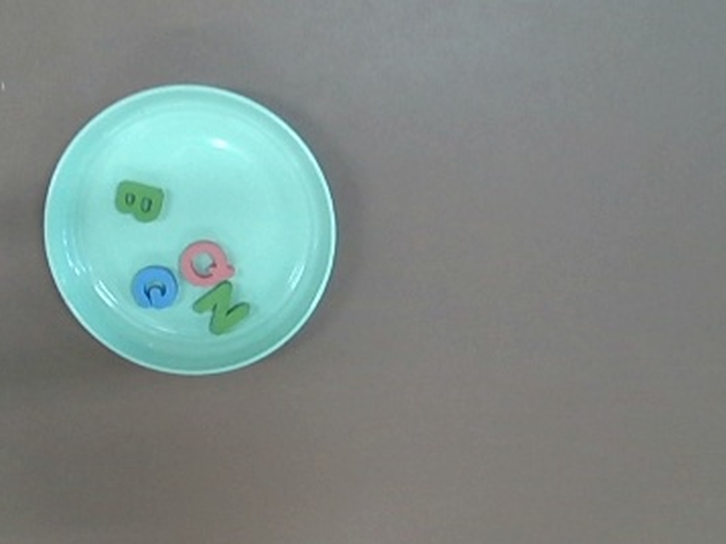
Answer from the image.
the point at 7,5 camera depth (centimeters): 51
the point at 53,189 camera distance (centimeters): 51
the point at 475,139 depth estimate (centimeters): 56
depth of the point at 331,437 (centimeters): 60
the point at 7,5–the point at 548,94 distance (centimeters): 37
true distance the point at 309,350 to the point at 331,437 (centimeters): 7
